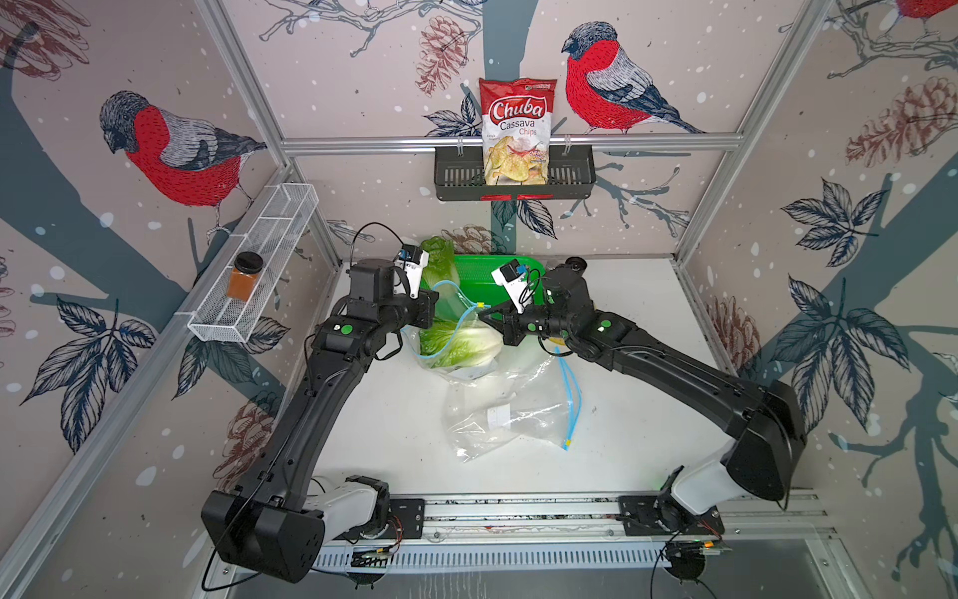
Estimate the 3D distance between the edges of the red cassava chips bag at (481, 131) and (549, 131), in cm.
16.5
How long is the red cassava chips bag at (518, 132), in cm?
24.9
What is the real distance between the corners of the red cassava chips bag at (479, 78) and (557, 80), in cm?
18.4
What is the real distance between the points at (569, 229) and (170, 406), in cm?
109.6
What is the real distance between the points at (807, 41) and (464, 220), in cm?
91.2
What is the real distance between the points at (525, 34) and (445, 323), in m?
0.660
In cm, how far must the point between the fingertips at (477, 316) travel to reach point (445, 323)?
7.9
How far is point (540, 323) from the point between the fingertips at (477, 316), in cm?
14.4
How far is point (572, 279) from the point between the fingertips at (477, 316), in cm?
22.7
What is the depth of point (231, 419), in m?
0.789
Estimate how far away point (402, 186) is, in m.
1.089
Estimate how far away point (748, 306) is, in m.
1.001
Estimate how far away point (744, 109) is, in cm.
90.9
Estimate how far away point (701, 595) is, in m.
0.669
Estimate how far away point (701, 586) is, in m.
0.678
